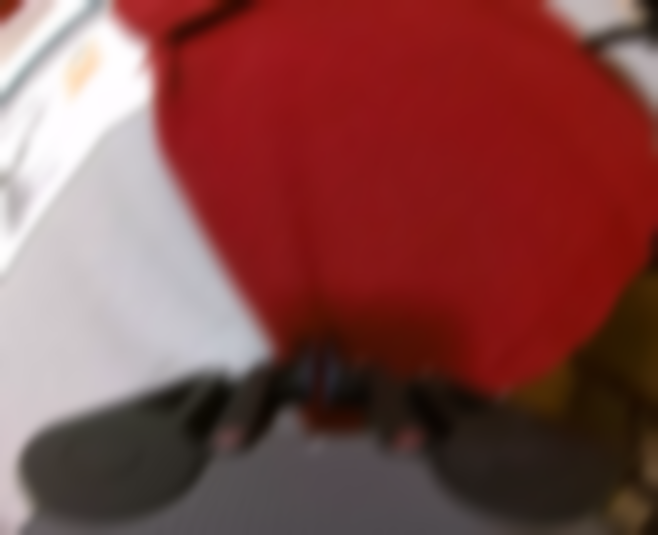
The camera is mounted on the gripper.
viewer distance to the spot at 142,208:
221 mm
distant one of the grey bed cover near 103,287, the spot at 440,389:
the grey bed cover near 103,287
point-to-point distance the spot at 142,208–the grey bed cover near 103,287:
76 mm
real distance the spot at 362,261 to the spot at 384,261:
12 mm
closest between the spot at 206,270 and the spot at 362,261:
the spot at 362,261
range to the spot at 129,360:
204 mm
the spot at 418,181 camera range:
169 mm
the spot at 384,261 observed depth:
165 mm
